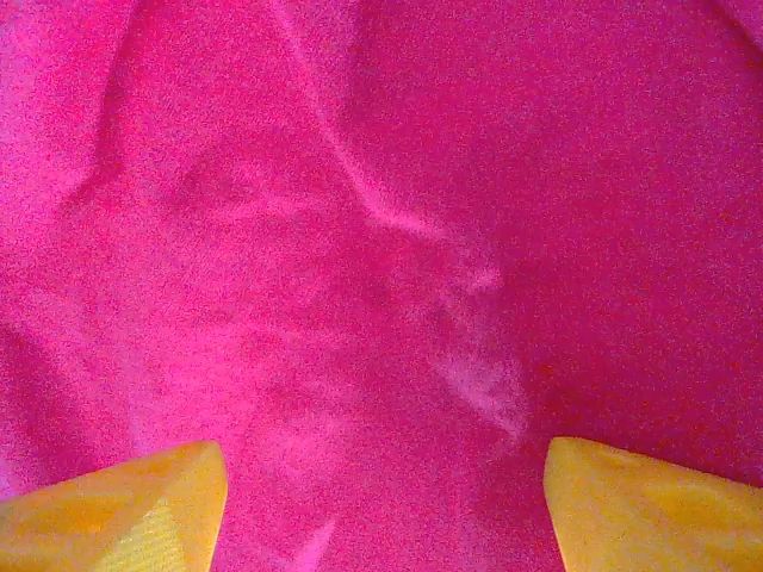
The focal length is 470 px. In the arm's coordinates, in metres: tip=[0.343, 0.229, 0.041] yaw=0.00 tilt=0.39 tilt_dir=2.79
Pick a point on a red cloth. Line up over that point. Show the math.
Red cloth: pixel (298, 223)
Where the gripper would land: (412, 411)
Error right in the image ~ -0.028 m
Error up in the image ~ 0.043 m
Image right, in the arm's axes = (cos(yaw), sin(yaw)) = (cos(0.00), sin(0.00)) = (1.000, 0.000)
Image up, in the arm's axes = (-sin(yaw), cos(yaw)) = (0.000, 1.000)
Move = error right * image right + error up * image up = -0.028 * (1.000, 0.000) + 0.043 * (0.000, 1.000) = (-0.028, 0.043) m
New position = tip + move = (0.343, 0.229) + (-0.028, 0.043) = (0.315, 0.272) m
Length of the move = sqrt((-0.028)**2 + 0.043**2) = 0.051 m
Lined up before moving (within 0.02 m)? 0.051 >= 0.02, so no
